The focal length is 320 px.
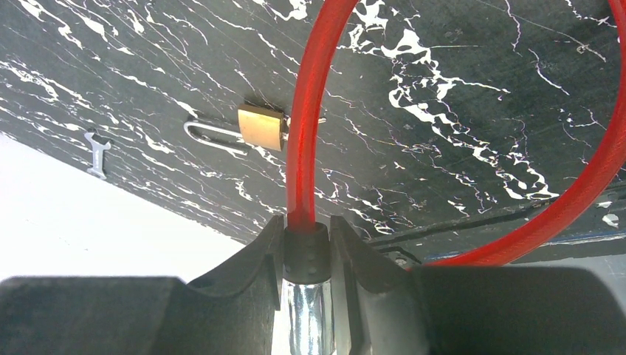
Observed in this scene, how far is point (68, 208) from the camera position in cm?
63.3

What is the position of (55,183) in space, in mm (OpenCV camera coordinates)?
(-516, 5, 634)

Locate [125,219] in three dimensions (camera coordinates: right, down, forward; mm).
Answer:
(-405, 83, 685)

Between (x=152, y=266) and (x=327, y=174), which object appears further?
(x=152, y=266)

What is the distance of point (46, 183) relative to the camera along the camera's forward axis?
62.4 centimetres

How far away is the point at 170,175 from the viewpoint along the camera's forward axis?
528 mm

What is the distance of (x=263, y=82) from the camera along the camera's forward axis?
0.983ft

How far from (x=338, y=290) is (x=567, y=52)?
22.1 cm

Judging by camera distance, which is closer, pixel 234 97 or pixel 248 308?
pixel 248 308

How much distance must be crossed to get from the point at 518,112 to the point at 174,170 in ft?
1.517

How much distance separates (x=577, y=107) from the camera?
240 mm

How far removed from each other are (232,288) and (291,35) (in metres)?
0.227

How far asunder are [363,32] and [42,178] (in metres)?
0.700

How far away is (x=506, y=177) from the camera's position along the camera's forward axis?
1.069 ft

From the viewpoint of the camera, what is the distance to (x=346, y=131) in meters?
0.328

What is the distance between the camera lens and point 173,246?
725 mm

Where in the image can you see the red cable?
(309, 112)

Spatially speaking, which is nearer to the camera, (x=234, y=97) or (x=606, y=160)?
(x=606, y=160)
